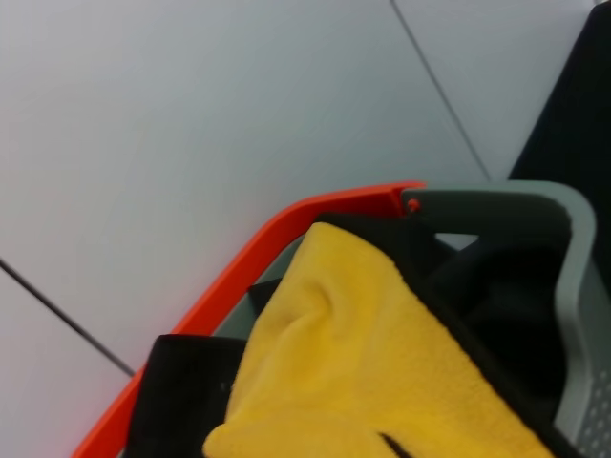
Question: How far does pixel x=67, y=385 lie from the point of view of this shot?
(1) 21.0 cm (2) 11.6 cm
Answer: (1) 21.0 cm

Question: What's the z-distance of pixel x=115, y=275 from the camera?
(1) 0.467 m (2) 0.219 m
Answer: (2) 0.219 m

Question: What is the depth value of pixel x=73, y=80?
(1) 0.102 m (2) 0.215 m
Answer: (2) 0.215 m

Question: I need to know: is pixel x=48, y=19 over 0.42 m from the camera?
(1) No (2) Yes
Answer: (1) No

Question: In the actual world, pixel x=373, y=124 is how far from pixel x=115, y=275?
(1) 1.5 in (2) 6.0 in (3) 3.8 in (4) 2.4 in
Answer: (2) 6.0 in

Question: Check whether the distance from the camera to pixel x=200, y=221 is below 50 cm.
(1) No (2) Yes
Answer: (2) Yes

